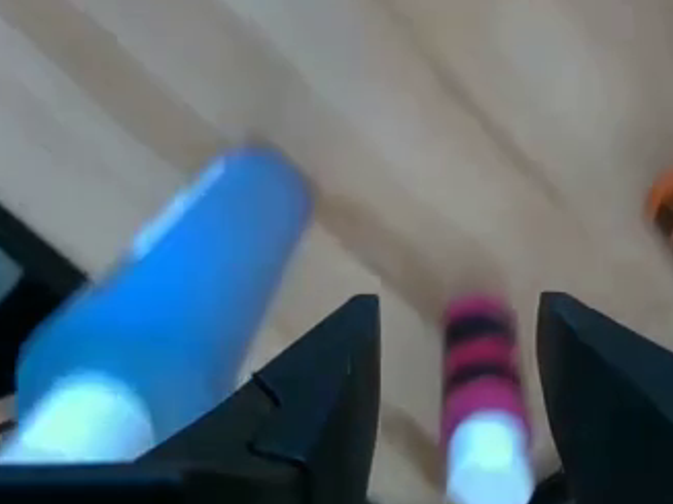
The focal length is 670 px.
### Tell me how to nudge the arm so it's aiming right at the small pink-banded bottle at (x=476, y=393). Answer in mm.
13 millimeters right, 89 millimeters down

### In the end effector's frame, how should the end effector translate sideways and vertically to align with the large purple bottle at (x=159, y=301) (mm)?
75 millimeters left, 27 millimeters down

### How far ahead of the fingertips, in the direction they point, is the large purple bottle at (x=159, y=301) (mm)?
57 millimeters

